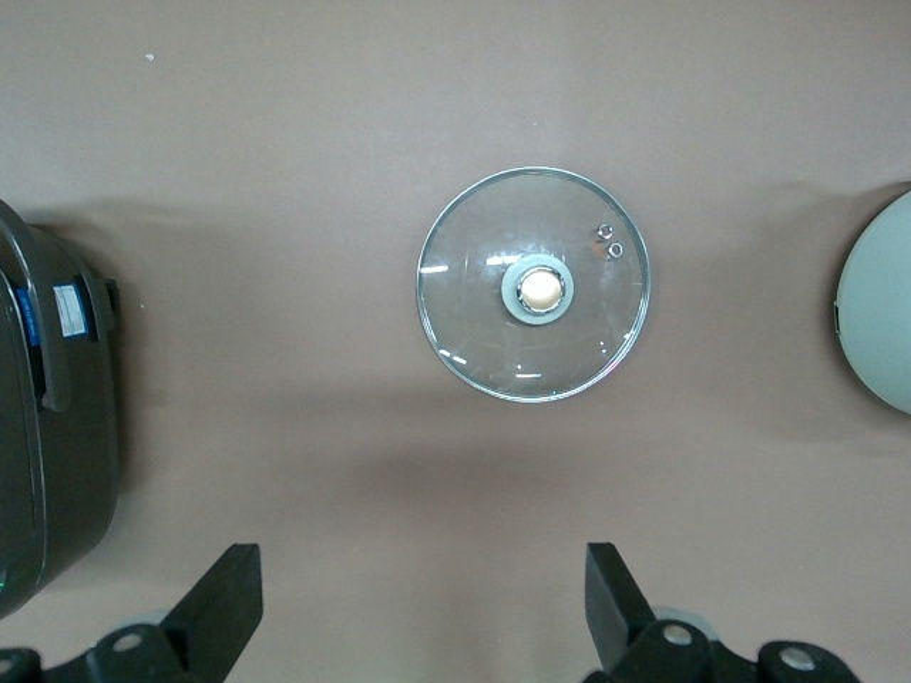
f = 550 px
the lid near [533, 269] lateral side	right
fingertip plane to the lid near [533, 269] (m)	0.362
